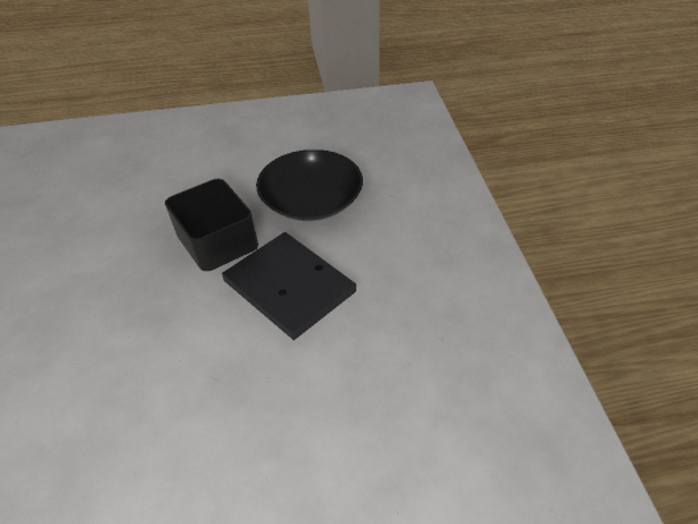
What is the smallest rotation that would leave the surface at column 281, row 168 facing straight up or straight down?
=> 53°
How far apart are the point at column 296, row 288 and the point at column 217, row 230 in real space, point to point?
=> 4.7 in
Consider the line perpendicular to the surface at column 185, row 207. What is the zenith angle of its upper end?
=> 90°
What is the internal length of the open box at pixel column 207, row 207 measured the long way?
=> 2.6 in
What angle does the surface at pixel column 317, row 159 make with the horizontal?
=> 54°
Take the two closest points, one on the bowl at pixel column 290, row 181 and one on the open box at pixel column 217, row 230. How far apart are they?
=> 0.8 in
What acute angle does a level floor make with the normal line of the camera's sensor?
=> 47°
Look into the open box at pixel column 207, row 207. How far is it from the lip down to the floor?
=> 1.5 in
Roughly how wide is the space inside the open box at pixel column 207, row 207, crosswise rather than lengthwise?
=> 2.2 in
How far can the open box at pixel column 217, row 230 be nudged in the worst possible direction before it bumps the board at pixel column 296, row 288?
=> 0.4 in
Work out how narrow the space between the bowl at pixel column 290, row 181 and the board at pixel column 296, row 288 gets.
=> 0.6 in
